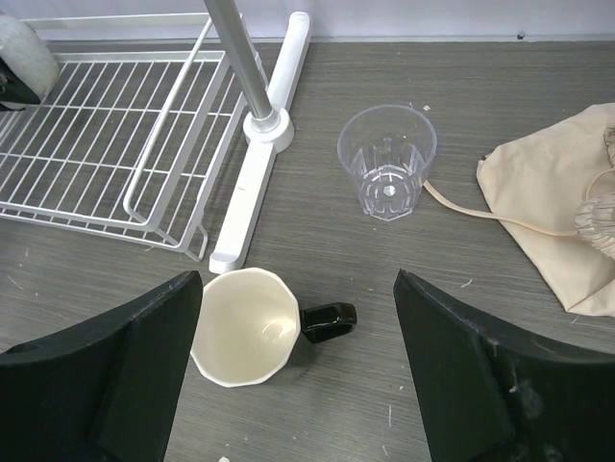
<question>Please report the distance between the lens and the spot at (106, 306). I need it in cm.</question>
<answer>About 42.6 cm from the camera.</answer>
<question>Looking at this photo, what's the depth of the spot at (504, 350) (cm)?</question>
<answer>7.1 cm from the camera.</answer>
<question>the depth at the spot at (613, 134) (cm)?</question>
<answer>35.5 cm from the camera.</answer>
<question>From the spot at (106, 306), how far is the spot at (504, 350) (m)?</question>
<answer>About 0.444 m apart.</answer>
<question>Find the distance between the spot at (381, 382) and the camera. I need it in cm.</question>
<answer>Maybe 33.2 cm.</answer>
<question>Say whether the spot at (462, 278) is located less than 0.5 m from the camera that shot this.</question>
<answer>Yep.</answer>
